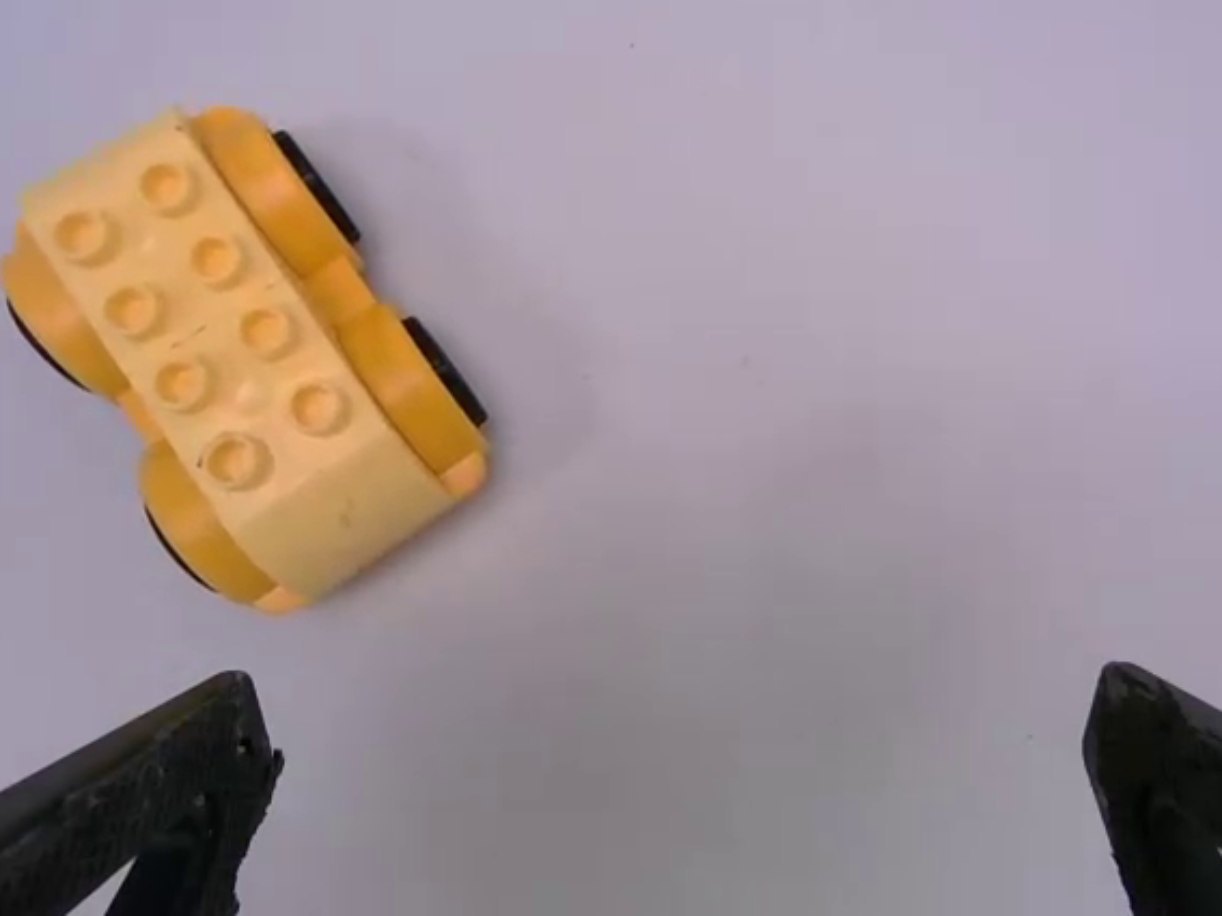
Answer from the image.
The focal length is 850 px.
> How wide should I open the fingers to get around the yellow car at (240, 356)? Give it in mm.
51 mm
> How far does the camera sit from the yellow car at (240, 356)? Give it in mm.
143 mm
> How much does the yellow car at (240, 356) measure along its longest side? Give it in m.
0.089 m
